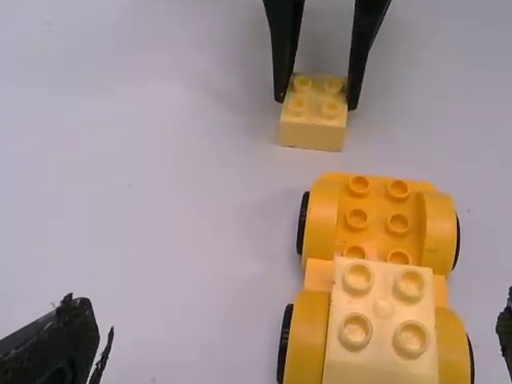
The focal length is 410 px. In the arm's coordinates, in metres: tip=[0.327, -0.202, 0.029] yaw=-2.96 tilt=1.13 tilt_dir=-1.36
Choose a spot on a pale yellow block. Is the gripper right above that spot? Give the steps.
Pale yellow block: pixel (381, 345)
Spot straight below the gripper: (301, 362)
Offset right in the image ≈ 0.024 m
Offset up in the image ≈ 0.003 m
Image right, in the arm's axes = (cos(yaw), sin(yaw)) = (cos(-2.96), sin(-2.96)) = (-0.984, -0.181)
Image up, in the arm's axes = (-sin(yaw), cos(yaw)) = (0.181, -0.984)
Move = offset right × image right + offset up × image up = 0.024 × (-0.984, -0.181) + 0.003 × (0.181, -0.984) = (-0.023, -0.007) m
New position = tip + move = (0.327, -0.202) + (-0.023, -0.007) = (0.304, -0.209) m
Distance to move = √((-0.023)² + (-0.007)²) = 0.024 m
Lined up (within 0.02 m)? 0.024 ≥ 0.02, so no
